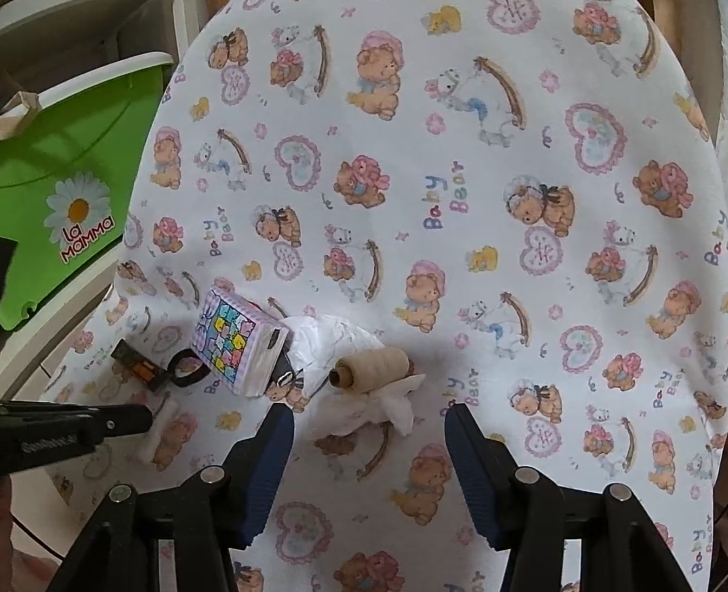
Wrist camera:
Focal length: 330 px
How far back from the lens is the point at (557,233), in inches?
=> Roughly 6.1 in.
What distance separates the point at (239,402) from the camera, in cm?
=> Roughly 20.8 cm.
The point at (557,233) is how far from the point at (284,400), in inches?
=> Roughly 7.7 in.
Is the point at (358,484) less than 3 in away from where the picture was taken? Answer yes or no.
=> No.
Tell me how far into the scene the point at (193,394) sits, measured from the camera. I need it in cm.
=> Roughly 21.5 cm.
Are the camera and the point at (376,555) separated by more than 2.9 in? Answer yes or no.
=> Yes.
